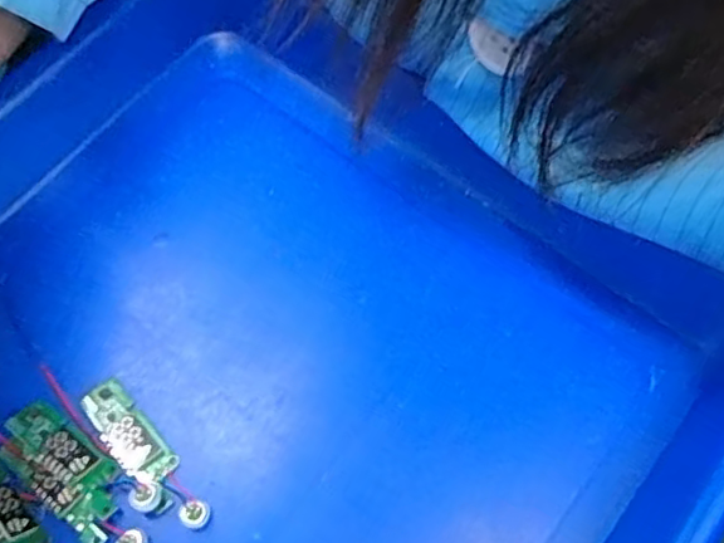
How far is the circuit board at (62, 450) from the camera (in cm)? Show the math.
Opposite edges: (22, 408), (107, 488)
Actual size ≈ 3.3 cm
Apparent size = √((107 − 22)² + (488 − 408)²) = 117 px
Focal length ≈ 750 px
Distance from the camera = focal length × actual size / apparent size = 750 × 3.3 / 117 = 21.2 cm
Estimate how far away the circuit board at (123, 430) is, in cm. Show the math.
Opposite edges: (92, 389), (162, 480)
Actual size ≈ 3.3 cm
Apparent size = √((162 − 92)² + (480 − 389)²) = 115 px
Distance from the camera = focal length × actual size / apparent size = 750 × 3.3 / 115 = 21.5 cm
